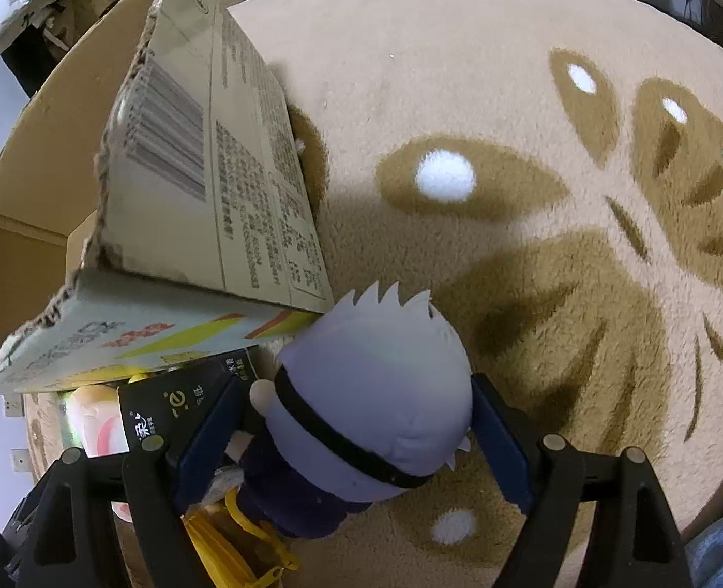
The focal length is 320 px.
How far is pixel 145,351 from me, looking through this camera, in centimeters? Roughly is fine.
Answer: 8
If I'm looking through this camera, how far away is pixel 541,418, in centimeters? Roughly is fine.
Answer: 11
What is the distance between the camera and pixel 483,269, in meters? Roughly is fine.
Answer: 0.13
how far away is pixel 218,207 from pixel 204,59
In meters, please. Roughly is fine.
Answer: 0.05
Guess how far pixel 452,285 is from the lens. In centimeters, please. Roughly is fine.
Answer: 13
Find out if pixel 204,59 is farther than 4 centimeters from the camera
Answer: yes
